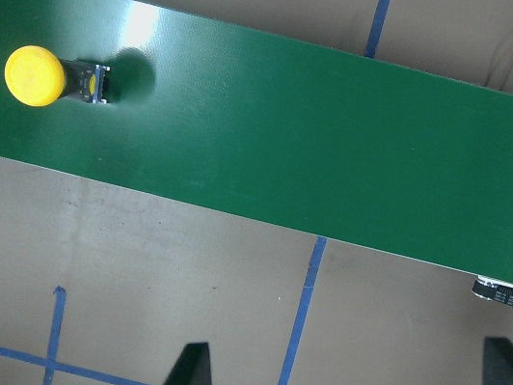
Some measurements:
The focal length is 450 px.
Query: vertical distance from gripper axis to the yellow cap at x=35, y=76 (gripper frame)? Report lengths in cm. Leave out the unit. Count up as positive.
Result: +11.5
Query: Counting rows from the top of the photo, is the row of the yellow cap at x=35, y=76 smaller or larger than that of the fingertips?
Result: Smaller.
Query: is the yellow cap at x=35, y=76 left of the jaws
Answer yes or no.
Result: Yes.
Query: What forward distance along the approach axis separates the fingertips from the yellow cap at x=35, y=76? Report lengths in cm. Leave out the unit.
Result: 14.5
